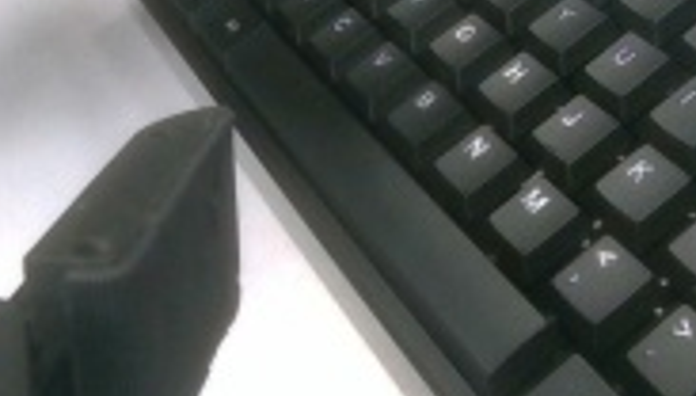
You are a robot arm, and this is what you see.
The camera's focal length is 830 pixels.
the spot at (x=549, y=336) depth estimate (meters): 0.147
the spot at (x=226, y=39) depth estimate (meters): 0.224
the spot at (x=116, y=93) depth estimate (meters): 0.256
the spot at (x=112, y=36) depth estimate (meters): 0.274
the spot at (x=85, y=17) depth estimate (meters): 0.284
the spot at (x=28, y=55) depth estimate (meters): 0.283
